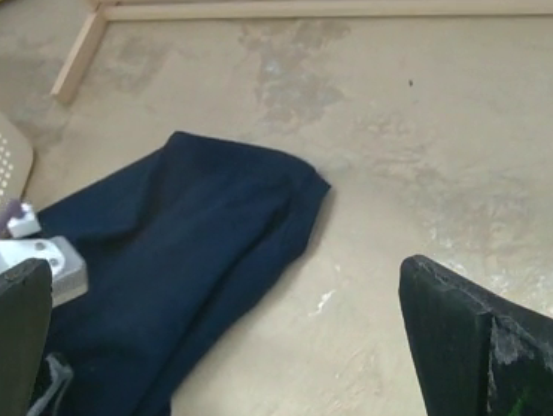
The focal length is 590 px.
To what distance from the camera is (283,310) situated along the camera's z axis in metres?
0.50

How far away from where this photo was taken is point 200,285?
0.50 m

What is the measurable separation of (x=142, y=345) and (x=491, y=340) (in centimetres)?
41.1

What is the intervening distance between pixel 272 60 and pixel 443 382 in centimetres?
54.5

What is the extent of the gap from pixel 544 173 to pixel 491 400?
43.6 centimetres

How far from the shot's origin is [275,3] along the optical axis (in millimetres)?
643

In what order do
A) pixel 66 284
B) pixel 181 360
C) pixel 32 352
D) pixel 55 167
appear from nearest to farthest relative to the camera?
pixel 32 352
pixel 66 284
pixel 181 360
pixel 55 167

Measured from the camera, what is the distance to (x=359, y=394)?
45.4 cm

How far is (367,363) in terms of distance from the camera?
462 millimetres

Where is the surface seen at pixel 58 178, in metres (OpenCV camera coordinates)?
(-0.246, -0.034, 0.643)

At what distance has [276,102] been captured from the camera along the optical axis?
0.60m

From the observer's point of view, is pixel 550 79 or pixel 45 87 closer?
pixel 550 79

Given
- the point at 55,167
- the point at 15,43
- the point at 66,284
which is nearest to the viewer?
the point at 66,284

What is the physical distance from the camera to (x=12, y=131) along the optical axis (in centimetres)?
62.1

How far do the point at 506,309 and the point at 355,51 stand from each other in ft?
1.74

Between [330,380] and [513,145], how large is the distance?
0.824ft

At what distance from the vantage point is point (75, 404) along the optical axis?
45.9cm

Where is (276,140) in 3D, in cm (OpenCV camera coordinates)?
(-0.1, -6.6, 58.3)

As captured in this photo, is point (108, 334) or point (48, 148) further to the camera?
point (48, 148)

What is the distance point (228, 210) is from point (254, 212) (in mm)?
27

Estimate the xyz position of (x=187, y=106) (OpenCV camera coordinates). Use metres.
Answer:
(-0.099, -0.111, 0.636)

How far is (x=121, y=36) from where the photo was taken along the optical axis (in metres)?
0.72

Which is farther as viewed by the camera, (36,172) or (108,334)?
(36,172)
